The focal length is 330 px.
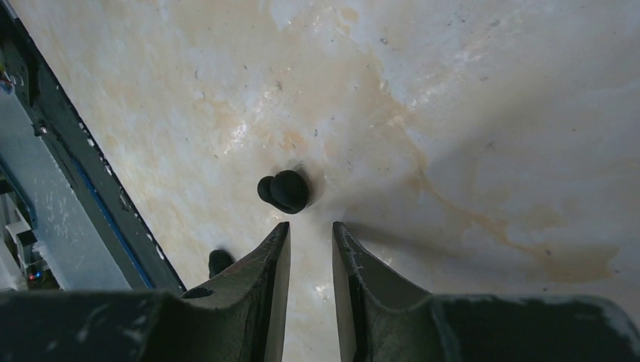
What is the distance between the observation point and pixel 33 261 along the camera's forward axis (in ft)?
2.380

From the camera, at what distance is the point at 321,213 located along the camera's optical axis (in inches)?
6.16

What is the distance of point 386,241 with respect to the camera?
0.139 meters

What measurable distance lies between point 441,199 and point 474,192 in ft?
0.038

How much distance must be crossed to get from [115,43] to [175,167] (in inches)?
3.63

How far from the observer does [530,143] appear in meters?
0.095

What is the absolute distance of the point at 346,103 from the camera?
127 millimetres

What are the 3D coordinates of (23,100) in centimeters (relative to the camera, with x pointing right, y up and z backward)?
(-33.8, 9.4, -36.7)

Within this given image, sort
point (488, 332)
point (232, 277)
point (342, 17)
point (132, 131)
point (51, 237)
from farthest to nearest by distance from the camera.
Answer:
point (51, 237) > point (132, 131) > point (342, 17) > point (232, 277) > point (488, 332)

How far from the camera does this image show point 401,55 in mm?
108

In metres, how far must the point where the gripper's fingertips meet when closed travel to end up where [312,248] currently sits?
0.024

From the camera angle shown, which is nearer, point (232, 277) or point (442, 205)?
point (232, 277)

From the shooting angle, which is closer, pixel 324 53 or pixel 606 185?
pixel 606 185

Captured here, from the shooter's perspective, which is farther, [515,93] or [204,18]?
[204,18]

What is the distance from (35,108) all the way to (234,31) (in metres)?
0.348

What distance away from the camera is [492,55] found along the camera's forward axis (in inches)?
3.65

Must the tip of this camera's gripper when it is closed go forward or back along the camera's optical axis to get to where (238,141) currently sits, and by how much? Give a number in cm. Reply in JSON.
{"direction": "forward", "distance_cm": 2.6}

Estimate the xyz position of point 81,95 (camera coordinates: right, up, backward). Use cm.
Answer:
(-21.1, 7.8, -28.5)

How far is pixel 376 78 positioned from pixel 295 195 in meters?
0.064

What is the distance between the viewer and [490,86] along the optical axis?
0.314 ft

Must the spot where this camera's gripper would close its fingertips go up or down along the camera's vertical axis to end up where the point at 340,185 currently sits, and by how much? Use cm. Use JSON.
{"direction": "up", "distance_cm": 1.9}

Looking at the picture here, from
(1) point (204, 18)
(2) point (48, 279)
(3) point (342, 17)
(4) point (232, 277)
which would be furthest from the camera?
(2) point (48, 279)

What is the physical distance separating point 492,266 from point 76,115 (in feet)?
1.196

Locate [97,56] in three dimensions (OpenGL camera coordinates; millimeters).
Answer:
(-167, 95, -242)

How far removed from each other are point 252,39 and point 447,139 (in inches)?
3.74

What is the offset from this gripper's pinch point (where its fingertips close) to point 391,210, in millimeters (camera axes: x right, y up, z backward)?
(33, 9, 17)

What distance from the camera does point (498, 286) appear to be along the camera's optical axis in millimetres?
116
